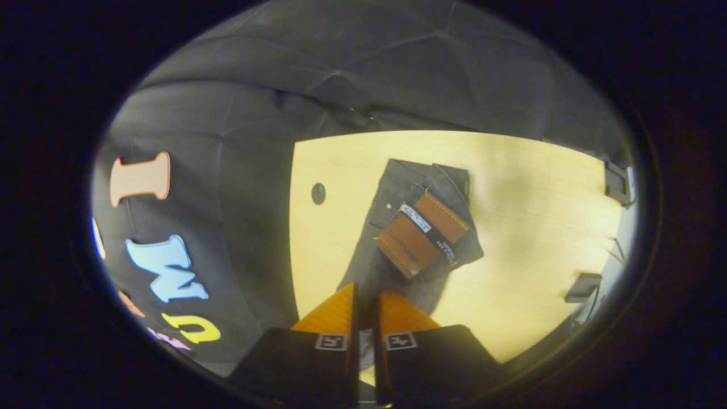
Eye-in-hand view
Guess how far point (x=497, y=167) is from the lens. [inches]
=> 6.9 inches.
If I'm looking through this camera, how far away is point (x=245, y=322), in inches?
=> 18.7 inches.
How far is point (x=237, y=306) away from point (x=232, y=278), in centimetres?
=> 15.0 centimetres.
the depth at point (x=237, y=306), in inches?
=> 18.1 inches.
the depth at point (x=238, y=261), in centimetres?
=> 47.3 centimetres.
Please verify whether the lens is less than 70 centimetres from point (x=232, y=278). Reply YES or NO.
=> YES.
